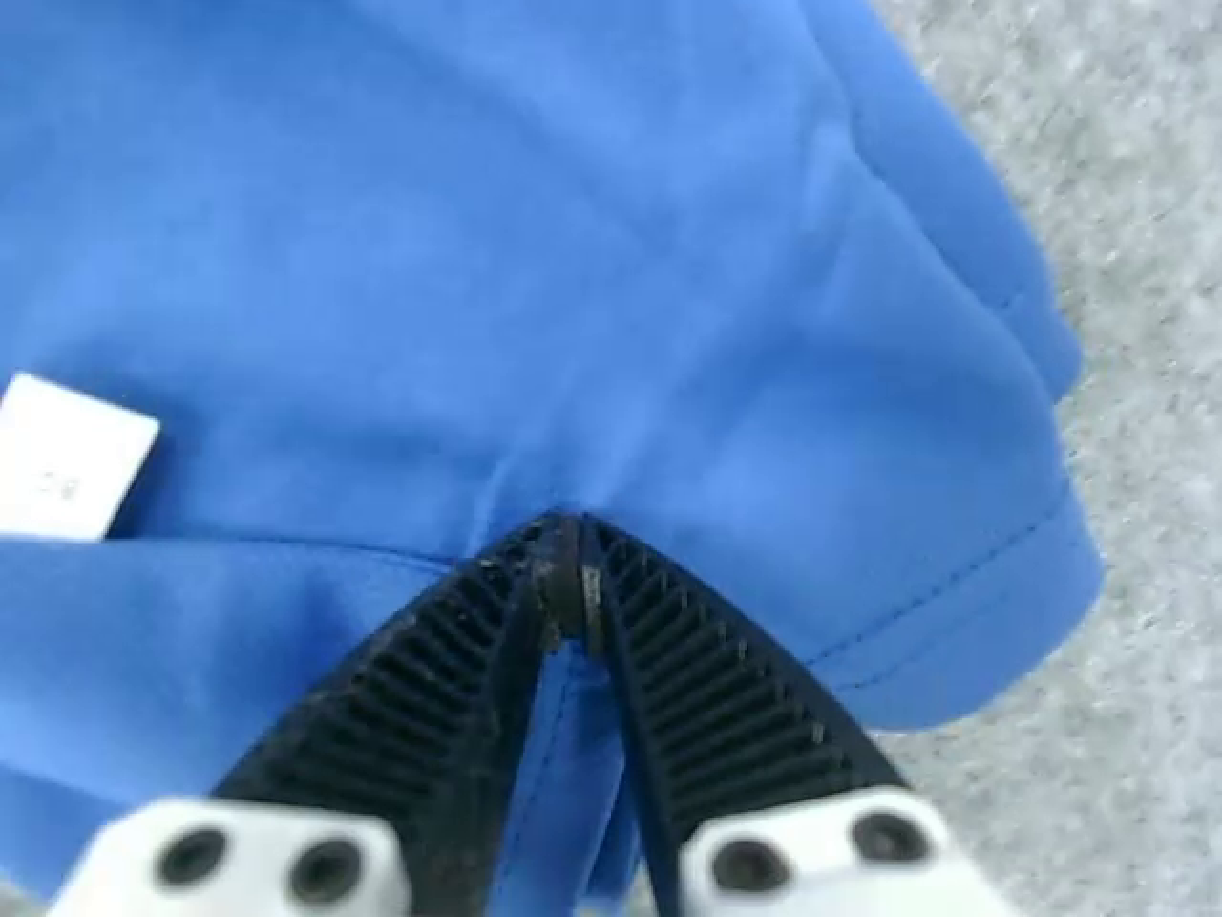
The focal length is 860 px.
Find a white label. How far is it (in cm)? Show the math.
Pixel: (67, 461)
Endpoints: (36, 538), (86, 395)
Apparent span = √((86 - 36)² + (538 - 395)²) = 151 px
True span ≈ 2.1 cm
Depth = focal length × true span / apparent span = 860 × 2.1 / 151 = 12.0 cm
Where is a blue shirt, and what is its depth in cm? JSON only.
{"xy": [575, 251], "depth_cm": 12.9}
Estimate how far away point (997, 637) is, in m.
0.156
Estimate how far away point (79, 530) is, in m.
0.124
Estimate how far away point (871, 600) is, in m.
0.149
